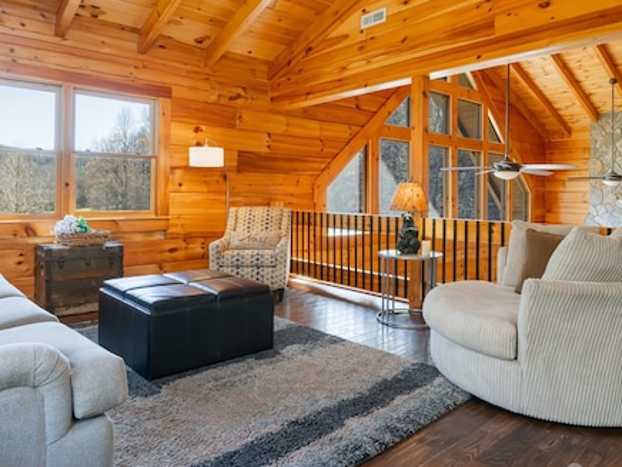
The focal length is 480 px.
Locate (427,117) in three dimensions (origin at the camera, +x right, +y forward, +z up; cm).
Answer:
(117, 474, 117)

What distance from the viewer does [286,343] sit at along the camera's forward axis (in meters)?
3.62

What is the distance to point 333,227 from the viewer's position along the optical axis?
19.6 ft

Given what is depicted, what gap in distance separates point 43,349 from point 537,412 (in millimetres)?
2263

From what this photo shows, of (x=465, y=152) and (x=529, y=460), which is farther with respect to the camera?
(x=465, y=152)

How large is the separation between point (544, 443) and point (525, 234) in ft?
4.60

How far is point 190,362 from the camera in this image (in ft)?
10.1

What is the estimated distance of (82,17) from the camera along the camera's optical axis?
4812mm

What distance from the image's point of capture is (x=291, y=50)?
6.16 metres

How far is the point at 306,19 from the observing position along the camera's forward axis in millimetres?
5768

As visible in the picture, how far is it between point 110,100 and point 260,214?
81.7 inches

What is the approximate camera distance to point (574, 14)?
3643mm

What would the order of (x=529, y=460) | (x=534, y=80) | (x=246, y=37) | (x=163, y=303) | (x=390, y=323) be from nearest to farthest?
(x=529, y=460)
(x=163, y=303)
(x=390, y=323)
(x=246, y=37)
(x=534, y=80)

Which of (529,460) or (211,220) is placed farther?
(211,220)

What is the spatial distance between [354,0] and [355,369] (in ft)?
13.7

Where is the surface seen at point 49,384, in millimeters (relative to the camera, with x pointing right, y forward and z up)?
(-878, 1635, -505)

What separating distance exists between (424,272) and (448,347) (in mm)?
1860

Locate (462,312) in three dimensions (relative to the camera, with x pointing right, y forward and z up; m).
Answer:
(0.87, 2.73, -0.45)

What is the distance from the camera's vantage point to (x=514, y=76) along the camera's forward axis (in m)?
8.18

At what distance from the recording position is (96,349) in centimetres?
197

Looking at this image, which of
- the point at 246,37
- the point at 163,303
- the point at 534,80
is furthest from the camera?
the point at 534,80

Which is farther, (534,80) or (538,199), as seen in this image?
(538,199)

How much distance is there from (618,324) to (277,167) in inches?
197
